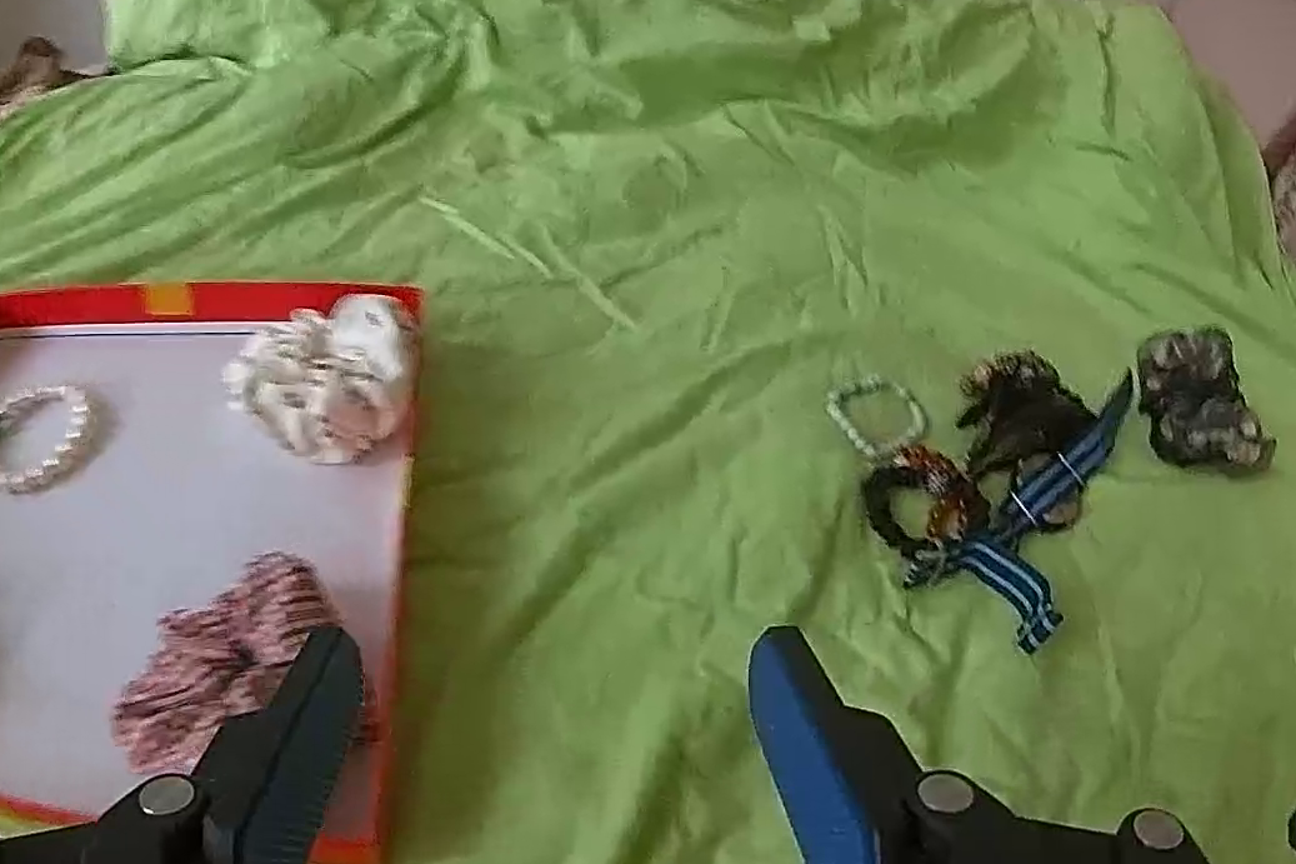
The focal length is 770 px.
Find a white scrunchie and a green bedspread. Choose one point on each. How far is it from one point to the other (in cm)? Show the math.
White scrunchie: at (325, 388), depth ≈ 29.9 cm
Green bedspread: at (679, 173), depth ≈ 51.1 cm
Difference in the image plane ≈ 24.4 cm
Depth difference = 51.1 - 29.9 = 21.2 cm
Total distance = sqrt(difference in the image plane^2 + depth difference^2) = sqrt(24.4^2 + 21.2^2) = 32.3 cm
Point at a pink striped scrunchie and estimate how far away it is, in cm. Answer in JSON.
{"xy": [221, 658], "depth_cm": 21.5}
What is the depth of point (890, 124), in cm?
52.5
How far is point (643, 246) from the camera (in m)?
0.457
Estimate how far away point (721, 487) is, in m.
0.320
